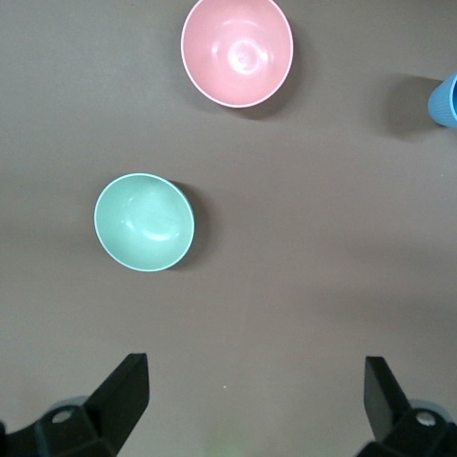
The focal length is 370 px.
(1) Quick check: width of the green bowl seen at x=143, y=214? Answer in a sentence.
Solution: I'd put it at 13.2 cm.
